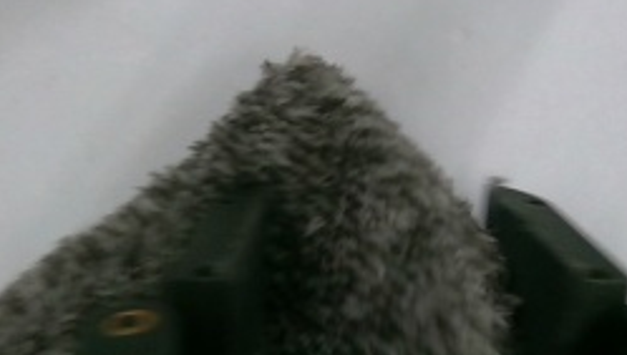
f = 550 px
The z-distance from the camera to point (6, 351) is 87 millimeters.
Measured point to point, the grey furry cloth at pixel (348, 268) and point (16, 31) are 110 millimeters apart.
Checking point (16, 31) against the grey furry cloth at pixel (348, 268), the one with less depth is the grey furry cloth at pixel (348, 268).
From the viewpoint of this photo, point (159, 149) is 125 millimeters away.
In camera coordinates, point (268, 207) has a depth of 86 millimeters.
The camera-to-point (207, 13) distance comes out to 137 millimeters.
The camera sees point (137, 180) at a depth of 122 millimeters.
